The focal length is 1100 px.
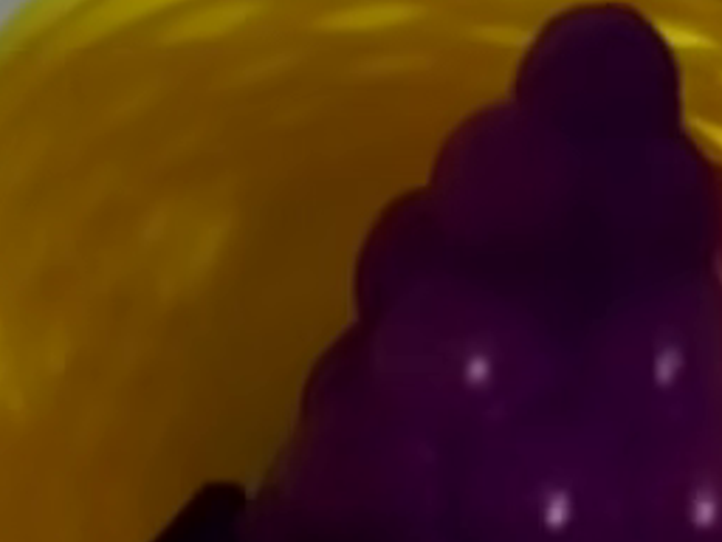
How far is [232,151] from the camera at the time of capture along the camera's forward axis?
0.222 m

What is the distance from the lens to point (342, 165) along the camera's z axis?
230mm

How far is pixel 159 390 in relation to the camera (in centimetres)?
23.9

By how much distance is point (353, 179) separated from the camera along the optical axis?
9.19 inches

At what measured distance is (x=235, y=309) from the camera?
9.61 inches

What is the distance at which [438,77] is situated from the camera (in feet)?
0.692

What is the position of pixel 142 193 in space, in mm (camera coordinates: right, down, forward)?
(-44, -15, 217)

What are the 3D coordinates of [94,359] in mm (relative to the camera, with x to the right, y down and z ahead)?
(-56, 19, 224)

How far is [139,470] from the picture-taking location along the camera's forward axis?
23.9 centimetres

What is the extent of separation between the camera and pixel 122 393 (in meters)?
0.233

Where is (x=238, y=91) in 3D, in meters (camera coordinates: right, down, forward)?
(-0.024, -0.035, 0.210)

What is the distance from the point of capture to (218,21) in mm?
194
